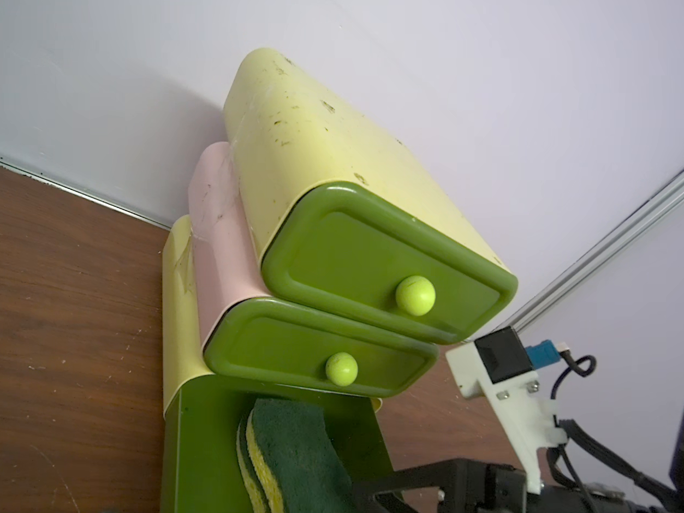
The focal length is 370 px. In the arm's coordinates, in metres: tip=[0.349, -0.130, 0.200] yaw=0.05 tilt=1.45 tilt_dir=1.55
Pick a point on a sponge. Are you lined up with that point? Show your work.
Sponge: at (303, 480)
Going straight down, the gripper lands: below the picture
Offset right in the picture ≈ 0.089 m
Offset up in the picture ≈ 0.104 m
Picture right, in the arm's axes = (cos(yaw), sin(yaw)) = (cos(0.05), sin(0.05)) = (0.999, 0.050)
Picture up, in the arm's axes = (-sin(yaw), cos(yaw)) = (-0.050, 0.999)
Move = offset right · picture right + offset up · picture up = 0.089 · (0.999, 0.050) + 0.104 · (-0.050, 0.999) = (0.084, 0.108) m
New position = tip + move = (0.349, -0.130) + (0.084, 0.108) = (0.433, -0.022) m
Length of the move = √(0.084² + 0.108²) = 0.137 m
Lined up (within 0.02 m)? 0.137 ≥ 0.02, so no
